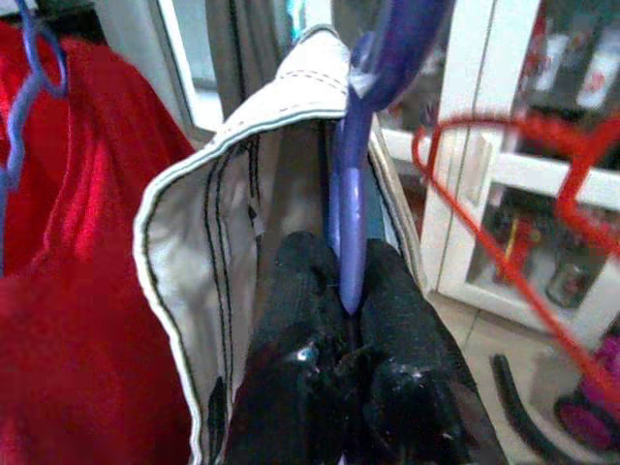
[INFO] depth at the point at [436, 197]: 84.1 cm
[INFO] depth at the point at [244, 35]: 114.2 cm
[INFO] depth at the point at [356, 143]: 6.8 cm
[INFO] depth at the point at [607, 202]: 67.3 cm
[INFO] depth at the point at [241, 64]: 122.7 cm
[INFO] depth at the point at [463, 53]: 65.2 cm
